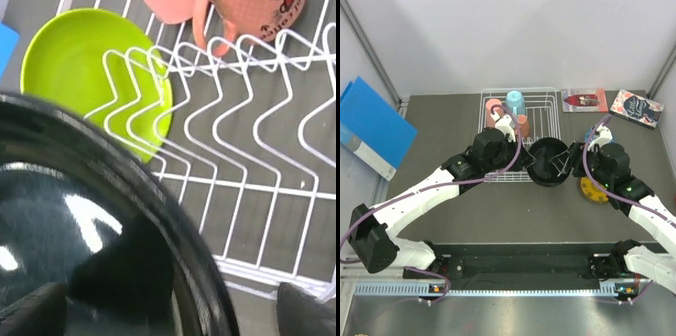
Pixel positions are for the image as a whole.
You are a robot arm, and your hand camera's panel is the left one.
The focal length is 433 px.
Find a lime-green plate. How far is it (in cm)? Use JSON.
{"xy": [99, 75], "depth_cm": 39.7}
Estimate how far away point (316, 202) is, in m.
0.34
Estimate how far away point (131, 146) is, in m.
0.41
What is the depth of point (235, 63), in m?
0.40
